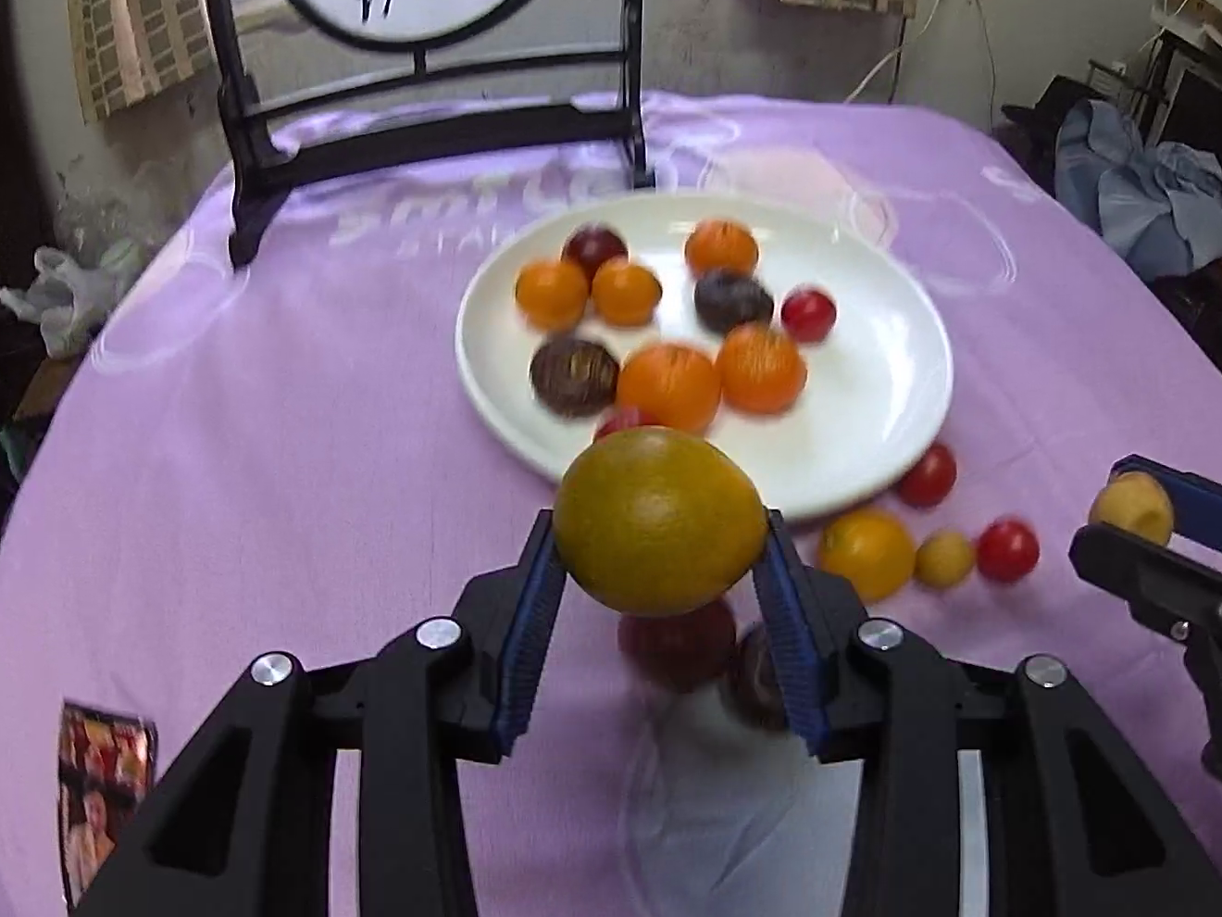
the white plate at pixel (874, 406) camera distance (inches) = 10.9
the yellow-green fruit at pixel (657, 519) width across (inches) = 1.5
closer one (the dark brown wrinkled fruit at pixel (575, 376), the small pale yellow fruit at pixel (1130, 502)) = small pale yellow fruit
